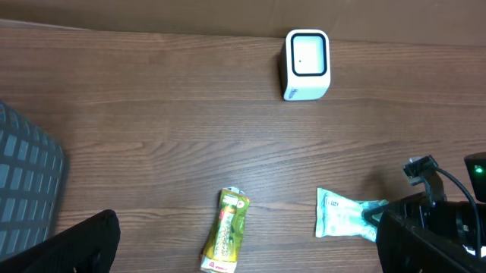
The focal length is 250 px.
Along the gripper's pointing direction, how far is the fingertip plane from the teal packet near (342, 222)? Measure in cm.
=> 27 centimetres.
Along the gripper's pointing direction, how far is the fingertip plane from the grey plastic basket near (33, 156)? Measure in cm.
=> 21 centimetres.
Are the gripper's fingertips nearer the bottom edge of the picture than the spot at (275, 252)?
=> No.
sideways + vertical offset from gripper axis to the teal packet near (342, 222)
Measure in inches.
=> 7 inches to the right, 11 inches down.
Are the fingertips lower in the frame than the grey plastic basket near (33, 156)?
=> Yes.
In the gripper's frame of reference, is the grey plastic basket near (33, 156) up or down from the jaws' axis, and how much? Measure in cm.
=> 10 centimetres down.
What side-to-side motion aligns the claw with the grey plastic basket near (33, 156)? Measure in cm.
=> 28 centimetres to the left.
